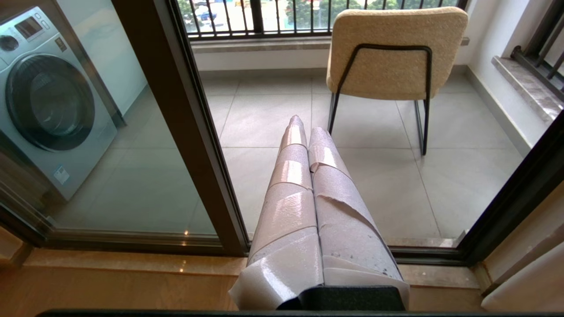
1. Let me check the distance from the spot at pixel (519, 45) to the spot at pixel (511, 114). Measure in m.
0.45
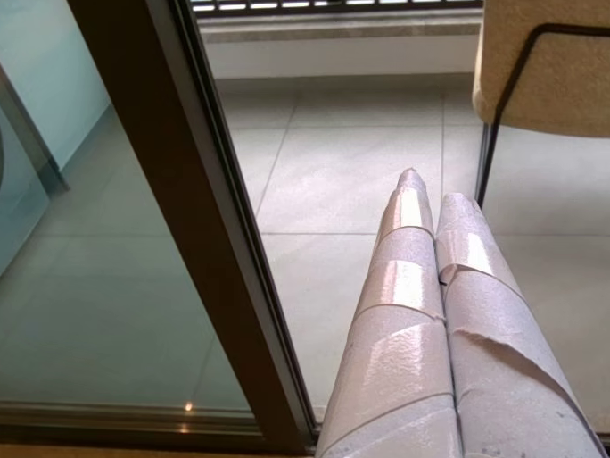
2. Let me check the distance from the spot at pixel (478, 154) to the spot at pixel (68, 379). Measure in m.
1.42
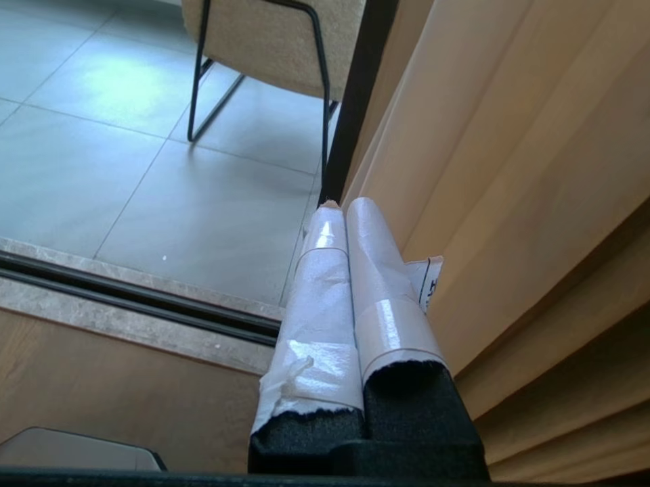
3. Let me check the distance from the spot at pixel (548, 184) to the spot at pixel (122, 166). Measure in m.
1.53
